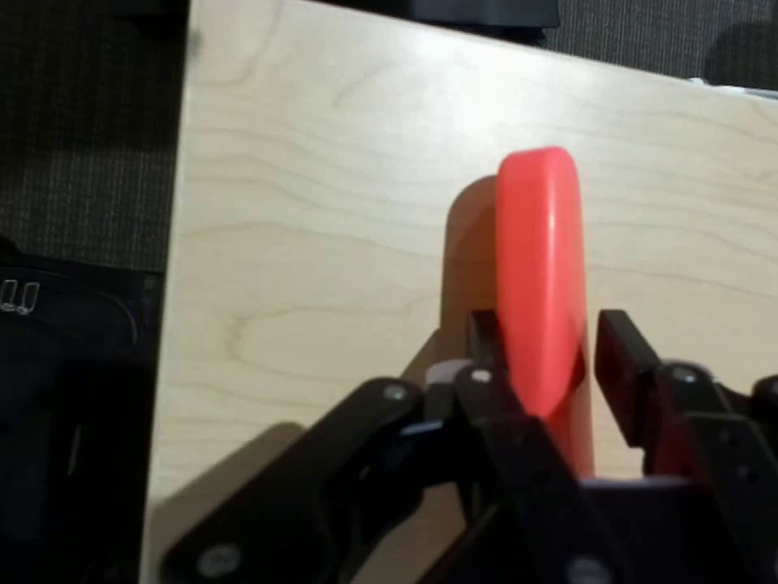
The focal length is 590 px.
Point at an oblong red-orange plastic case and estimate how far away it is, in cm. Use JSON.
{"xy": [540, 260], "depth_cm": 16.0}
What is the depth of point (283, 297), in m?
0.172
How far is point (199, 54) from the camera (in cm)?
16.6
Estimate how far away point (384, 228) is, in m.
0.180
